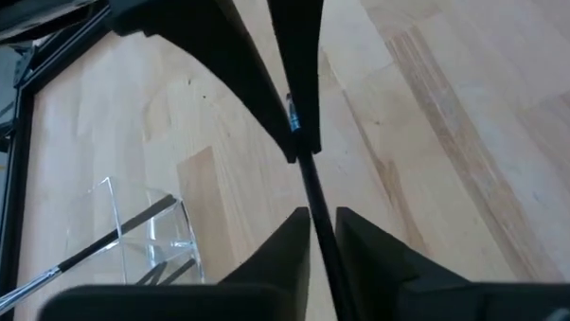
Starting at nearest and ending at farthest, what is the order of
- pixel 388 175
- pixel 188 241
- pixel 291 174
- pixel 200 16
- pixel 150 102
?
pixel 200 16
pixel 388 175
pixel 291 174
pixel 188 241
pixel 150 102

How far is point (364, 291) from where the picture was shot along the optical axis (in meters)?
0.074

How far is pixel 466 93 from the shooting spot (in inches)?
8.21

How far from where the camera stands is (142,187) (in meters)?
0.344

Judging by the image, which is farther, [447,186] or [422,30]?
[422,30]

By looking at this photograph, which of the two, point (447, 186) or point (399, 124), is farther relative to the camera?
point (399, 124)

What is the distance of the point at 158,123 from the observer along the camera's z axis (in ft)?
1.188

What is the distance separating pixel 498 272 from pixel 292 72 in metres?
0.170

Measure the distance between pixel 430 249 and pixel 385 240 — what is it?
0.141 metres

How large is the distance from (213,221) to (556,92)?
0.891ft

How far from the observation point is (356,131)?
240 millimetres

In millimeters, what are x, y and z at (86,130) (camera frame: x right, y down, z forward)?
(-280, -43, 435)

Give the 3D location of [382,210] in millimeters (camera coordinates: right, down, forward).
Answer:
(68, 35, 215)

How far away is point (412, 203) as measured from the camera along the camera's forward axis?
8.14 inches

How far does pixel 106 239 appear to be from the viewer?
0.848 ft

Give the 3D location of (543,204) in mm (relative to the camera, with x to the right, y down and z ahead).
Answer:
(149, 25, 173)

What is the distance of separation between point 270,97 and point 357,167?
5.63 inches

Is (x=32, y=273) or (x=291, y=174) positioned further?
(x=32, y=273)

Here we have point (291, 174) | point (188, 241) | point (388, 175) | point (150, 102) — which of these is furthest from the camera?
point (150, 102)

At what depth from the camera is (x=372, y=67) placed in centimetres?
24.8

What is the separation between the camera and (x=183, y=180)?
0.318 m

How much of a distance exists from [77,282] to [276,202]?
0.909ft

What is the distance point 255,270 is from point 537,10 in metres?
0.253
